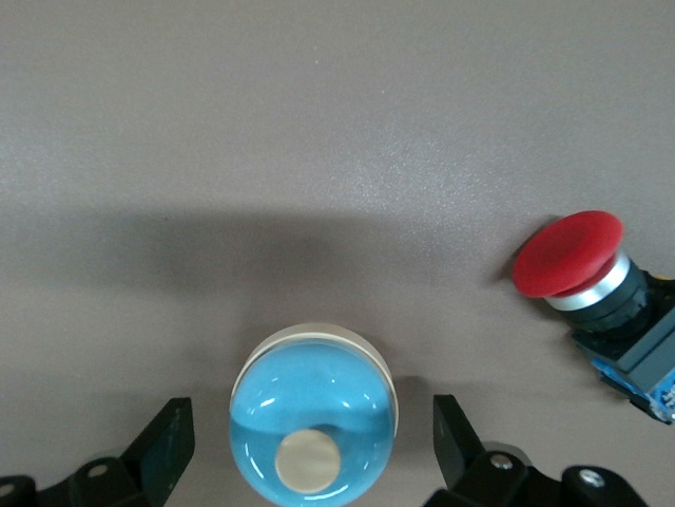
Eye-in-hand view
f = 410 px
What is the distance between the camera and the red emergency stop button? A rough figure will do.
approximately 13 cm
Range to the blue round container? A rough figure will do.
approximately 13 cm
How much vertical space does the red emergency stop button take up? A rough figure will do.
approximately 3 cm
